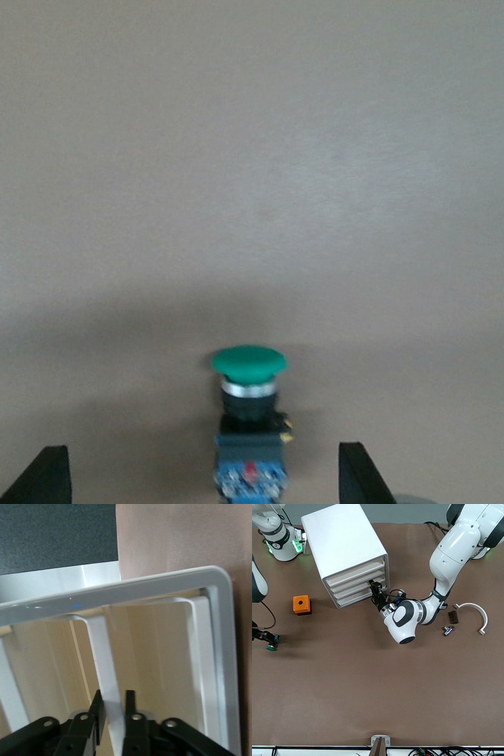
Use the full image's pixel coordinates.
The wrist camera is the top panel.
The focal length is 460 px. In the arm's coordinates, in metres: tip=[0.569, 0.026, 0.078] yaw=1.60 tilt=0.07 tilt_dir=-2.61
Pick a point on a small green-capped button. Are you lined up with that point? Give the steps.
Small green-capped button: at (250, 427)
Spot straight below the gripper: (219, 384)
Error right in the picture ≈ 0.018 m
Error up in the picture ≈ -0.017 m
Picture right, in the arm's axes = (cos(yaw), sin(yaw)) = (cos(1.60), sin(1.60)) = (-0.029, 1.000)
Picture up, in the arm's axes = (-sin(yaw), cos(yaw)) = (-1.000, -0.029)
Move = error right × picture right + error up × picture up = 0.018 × (-0.029, 1.000) + (-0.017) × (-1.000, -0.029) = (0.016, 0.018) m
Target = tip + move = (0.569, 0.026) + (0.016, 0.018) = (0.585, 0.044) m
Distance to move = √(0.016² + 0.018²) = 0.024 m
Lined up (within 0.02 m)? 0.024 ≥ 0.02, so no
